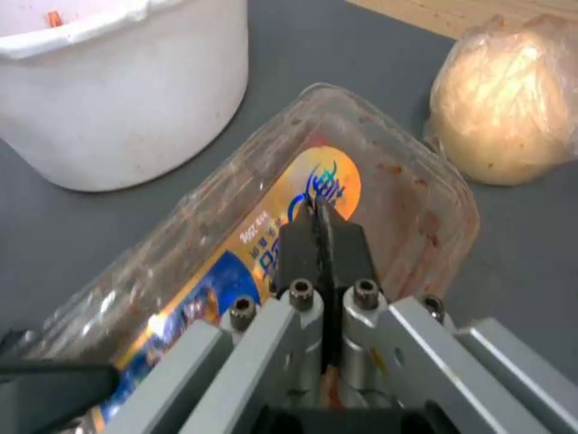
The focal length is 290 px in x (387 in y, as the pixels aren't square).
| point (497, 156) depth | 17 cm |
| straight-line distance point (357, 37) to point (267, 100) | 11 cm |
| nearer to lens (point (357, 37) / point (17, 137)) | point (17, 137) |
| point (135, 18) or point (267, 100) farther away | point (267, 100) |
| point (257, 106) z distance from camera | 24 cm |
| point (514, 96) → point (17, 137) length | 29 cm |
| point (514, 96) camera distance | 16 cm |
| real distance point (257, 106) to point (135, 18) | 11 cm |
